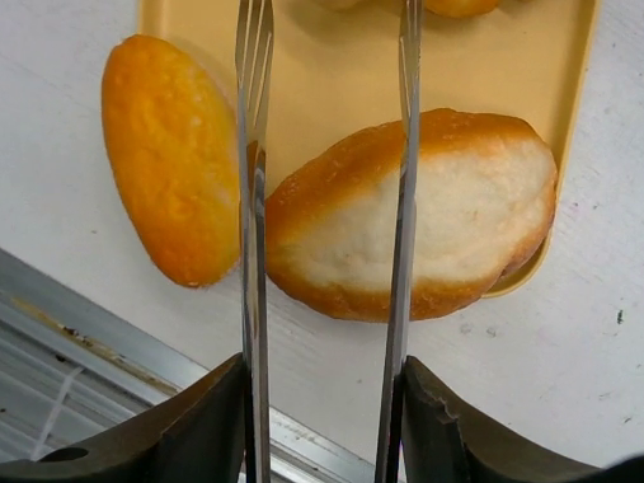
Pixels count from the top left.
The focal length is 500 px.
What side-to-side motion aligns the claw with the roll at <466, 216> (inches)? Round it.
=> 2 in to the right.
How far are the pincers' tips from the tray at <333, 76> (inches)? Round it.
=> Approximately 7 in.
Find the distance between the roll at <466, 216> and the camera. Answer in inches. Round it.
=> Approximately 8 in.
